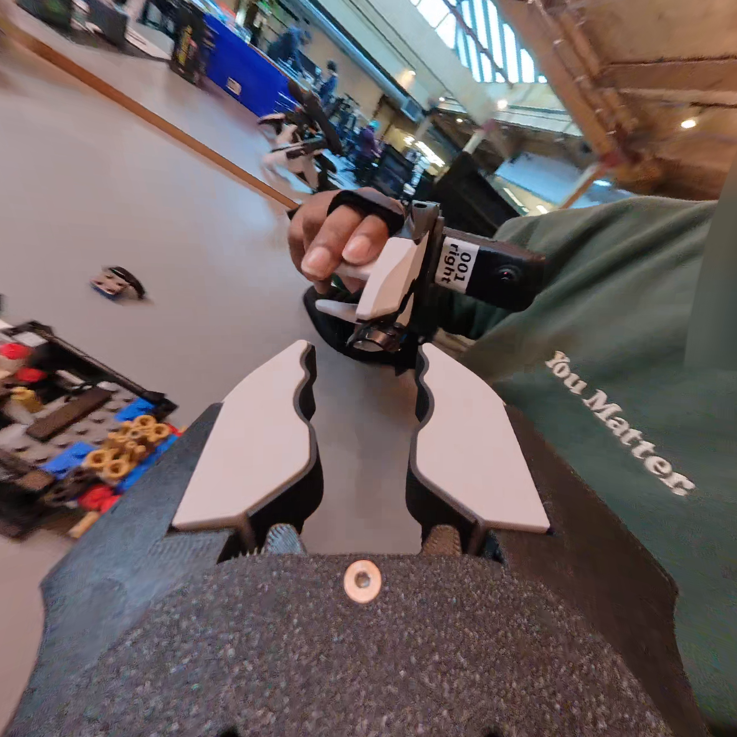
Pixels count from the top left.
Which is closer to where the photo was taken from, the pale grey table near (119, 191) or the green sleeve near (598, 359)? Tell me briefly.
The green sleeve is closer.
Give me the depth of point (719, 96). Tell me briefly.
Close to 117.5 in.
Point (704, 504) farther than point (37, 337) by? Tell me briefly.
Estimated 1.6 in.
dist point (628, 145) to point (719, 96)? Tell me briefly.
Just about 63.4 in.
